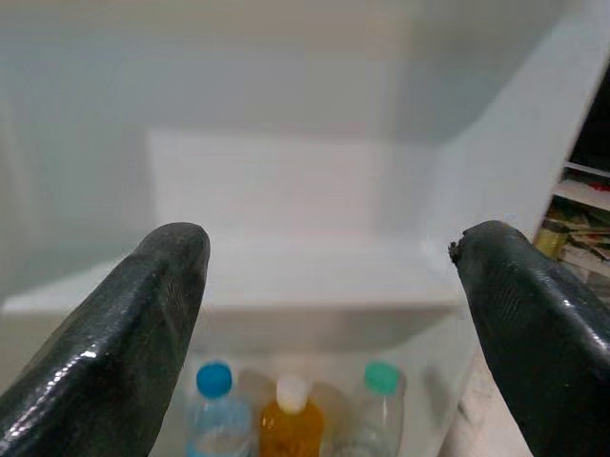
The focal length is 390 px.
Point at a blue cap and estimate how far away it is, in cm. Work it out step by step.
Location: (214, 380)
Endpoints: (196, 380), (232, 380)
Span in the image = 232 - 196 = 36 px
Physical span ≈ 2.8 cm
Distance = focal length * physical span / span in the image = 390 * 2.8 / 36 = 30.3 cm
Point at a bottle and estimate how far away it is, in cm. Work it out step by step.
Location: (291, 419)
Endpoints: (261, 416), (322, 416)
Span in the image = 322 - 261 = 61 px
Physical span ≈ 5.4 cm
Distance = focal length * physical span / span in the image = 390 * 5.4 / 61 = 34.5 cm
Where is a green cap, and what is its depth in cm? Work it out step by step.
Location: (382, 376)
Endpoints: (365, 373), (398, 382)
Span in the image = sqrt((398 - 365)^2 + (382 - 373)^2) = 34 px
Physical span ≈ 2.9 cm
Distance = focal length * physical span / span in the image = 390 * 2.9 / 34 = 33.3 cm
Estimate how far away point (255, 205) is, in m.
0.27
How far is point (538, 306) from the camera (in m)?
0.07
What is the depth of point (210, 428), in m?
0.32
